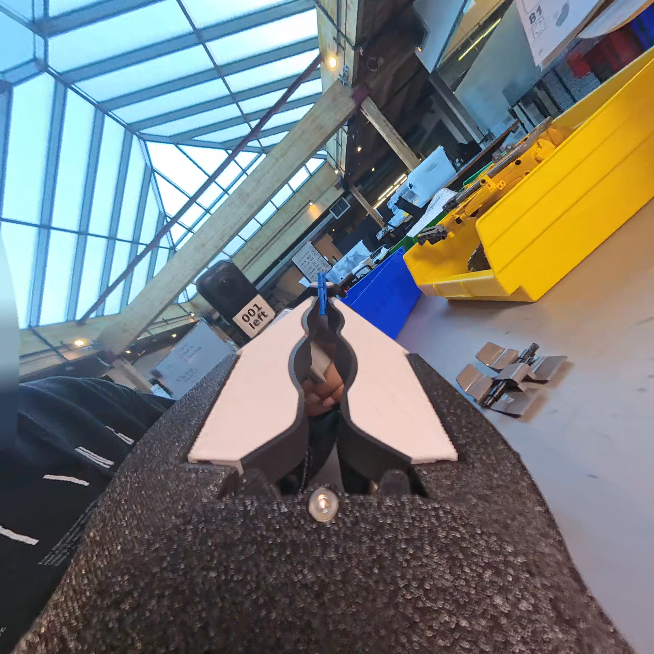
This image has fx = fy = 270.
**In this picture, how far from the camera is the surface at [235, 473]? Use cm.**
Close to 6 centimetres.

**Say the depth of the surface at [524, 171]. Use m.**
It's about 0.29 metres away.

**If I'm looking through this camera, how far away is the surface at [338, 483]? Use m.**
Looks like 0.28 metres.

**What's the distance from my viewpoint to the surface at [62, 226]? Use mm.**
About 4535 millimetres from the camera.

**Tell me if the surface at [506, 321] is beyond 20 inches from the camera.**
no

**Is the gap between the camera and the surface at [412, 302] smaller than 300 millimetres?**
no

